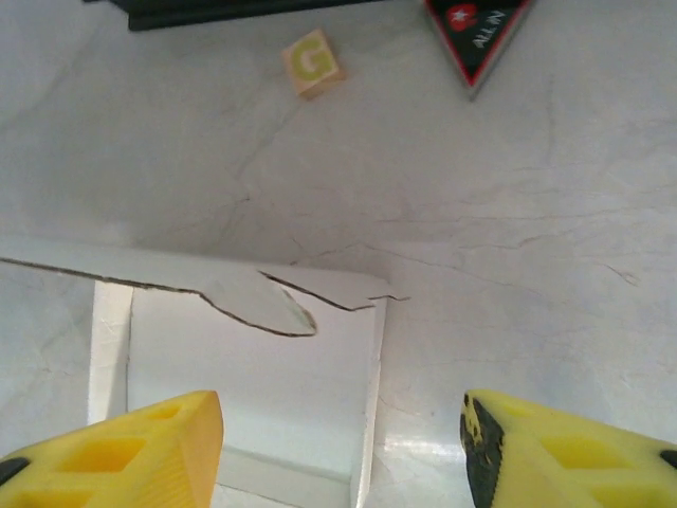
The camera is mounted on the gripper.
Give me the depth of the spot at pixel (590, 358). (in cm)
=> approximately 21.6cm
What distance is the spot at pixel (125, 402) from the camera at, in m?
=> approximately 0.320m
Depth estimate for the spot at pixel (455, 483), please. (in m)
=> approximately 0.240m
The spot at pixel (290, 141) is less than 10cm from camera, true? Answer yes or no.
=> no
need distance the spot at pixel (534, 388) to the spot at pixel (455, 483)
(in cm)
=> approximately 7.3cm
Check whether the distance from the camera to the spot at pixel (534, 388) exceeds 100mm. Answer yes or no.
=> yes
